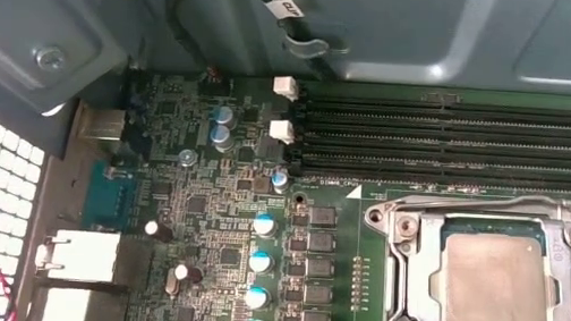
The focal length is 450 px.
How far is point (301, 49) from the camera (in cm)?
18.5
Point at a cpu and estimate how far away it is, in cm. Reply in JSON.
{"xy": [495, 289], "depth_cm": 17.3}
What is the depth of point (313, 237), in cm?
17.8
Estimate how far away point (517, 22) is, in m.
0.164
